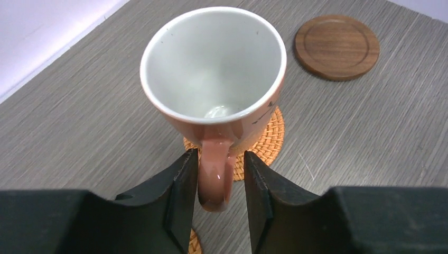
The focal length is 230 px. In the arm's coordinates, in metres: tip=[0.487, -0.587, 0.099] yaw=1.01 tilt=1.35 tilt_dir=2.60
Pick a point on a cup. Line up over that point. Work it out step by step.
Cup: pixel (213, 63)
Where the gripper would land: (220, 155)
Gap right in the picture: about -0.004 m
Gap up in the picture: about 0.067 m
Picture right, in the arm's axes = (cos(yaw), sin(yaw)) = (cos(1.01), sin(1.01)) = (0.532, 0.847)
Picture up, in the arm's axes = (-sin(yaw), cos(yaw)) = (-0.847, 0.532)
Move = gap right * picture right + gap up * picture up = -0.004 * (0.532, 0.847) + 0.067 * (-0.847, 0.532) = (-0.059, 0.032) m
Target = tip + move = (0.487, -0.587) + (-0.059, 0.032) = (0.428, -0.555) m
Distance to move = sqrt((-0.059)^2 + 0.032^2) = 0.067 m
Already lined up (within 0.02 m)? 0.067 >= 0.02, so no
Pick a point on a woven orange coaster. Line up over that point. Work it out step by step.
Woven orange coaster: pixel (266, 147)
Where the gripper would land: (220, 155)
Gap right in the picture: about 0.036 m
Gap up in the picture: about 0.029 m
Picture right, in the arm's axes = (cos(yaw), sin(yaw)) = (cos(1.01), sin(1.01)) = (0.532, 0.847)
Picture up, in the arm's axes = (-sin(yaw), cos(yaw)) = (-0.847, 0.532)
Move = gap right * picture right + gap up * picture up = 0.036 * (0.532, 0.847) + 0.029 * (-0.847, 0.532) = (-0.005, 0.046) m
Target = tip + move = (0.487, -0.587) + (-0.005, 0.046) = (0.482, -0.541) m
Distance to move = sqrt((-0.005)^2 + 0.046^2) = 0.046 m
Already lined up (within 0.02 m)? 0.046 >= 0.02, so no
